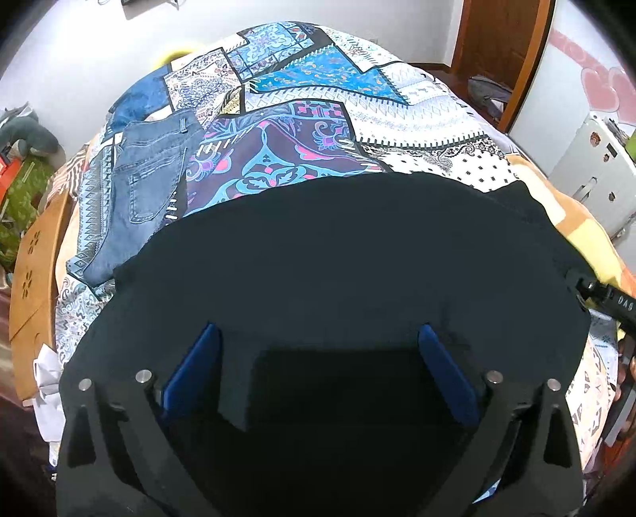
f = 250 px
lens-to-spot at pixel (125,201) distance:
0.294 m.
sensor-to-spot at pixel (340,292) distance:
0.122 m.
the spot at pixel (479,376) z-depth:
0.065 m.
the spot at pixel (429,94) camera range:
0.330 m.
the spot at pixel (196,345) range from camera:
0.088 m.
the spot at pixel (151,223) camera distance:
0.265 m.
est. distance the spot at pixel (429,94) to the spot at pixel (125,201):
0.543 m.
